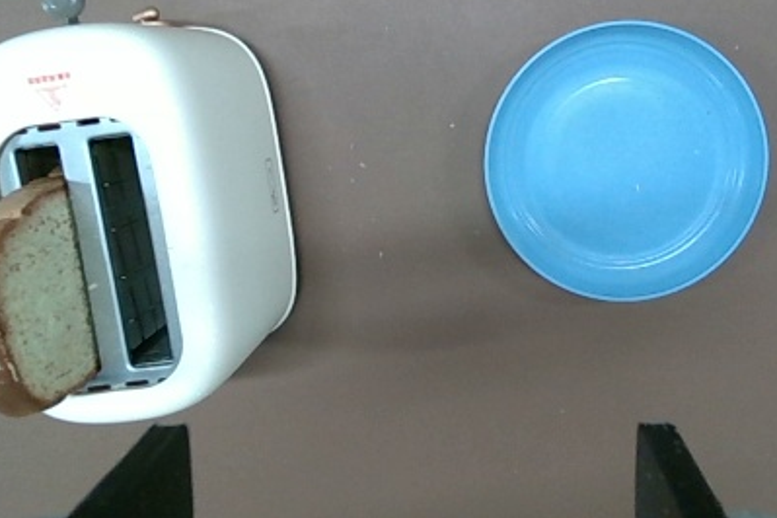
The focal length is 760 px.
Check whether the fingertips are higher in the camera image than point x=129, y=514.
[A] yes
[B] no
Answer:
[A] yes
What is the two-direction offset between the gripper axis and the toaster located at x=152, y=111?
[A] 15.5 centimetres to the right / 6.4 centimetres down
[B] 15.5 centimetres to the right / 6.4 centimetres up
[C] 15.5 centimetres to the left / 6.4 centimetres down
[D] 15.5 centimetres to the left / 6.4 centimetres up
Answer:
[D] 15.5 centimetres to the left / 6.4 centimetres up
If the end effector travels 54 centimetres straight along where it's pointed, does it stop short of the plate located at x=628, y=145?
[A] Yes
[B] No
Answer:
[B] No
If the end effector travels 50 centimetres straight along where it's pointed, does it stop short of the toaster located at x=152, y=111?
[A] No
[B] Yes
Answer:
[A] No
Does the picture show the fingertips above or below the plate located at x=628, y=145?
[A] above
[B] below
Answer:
[B] below
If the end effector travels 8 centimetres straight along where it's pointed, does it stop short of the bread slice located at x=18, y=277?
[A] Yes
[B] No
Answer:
[A] Yes
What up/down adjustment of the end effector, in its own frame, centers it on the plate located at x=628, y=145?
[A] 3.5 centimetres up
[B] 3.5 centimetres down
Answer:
[A] 3.5 centimetres up
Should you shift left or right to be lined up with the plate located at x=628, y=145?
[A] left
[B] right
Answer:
[B] right
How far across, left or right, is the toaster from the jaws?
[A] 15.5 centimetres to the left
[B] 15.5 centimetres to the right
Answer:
[A] 15.5 centimetres to the left
